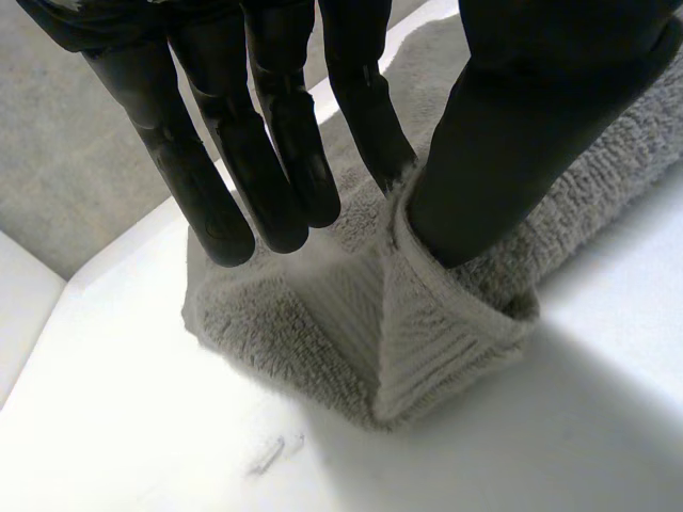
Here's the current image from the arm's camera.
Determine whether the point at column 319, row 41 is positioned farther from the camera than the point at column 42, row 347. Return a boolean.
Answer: True
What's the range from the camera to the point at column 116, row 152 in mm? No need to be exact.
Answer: 608 millimeters
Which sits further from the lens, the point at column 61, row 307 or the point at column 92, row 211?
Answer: The point at column 92, row 211
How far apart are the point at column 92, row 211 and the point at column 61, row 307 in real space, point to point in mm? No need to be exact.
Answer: 164 millimeters
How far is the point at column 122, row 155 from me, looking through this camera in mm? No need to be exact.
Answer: 611 millimeters
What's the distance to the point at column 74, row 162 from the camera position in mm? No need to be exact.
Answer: 594 millimeters
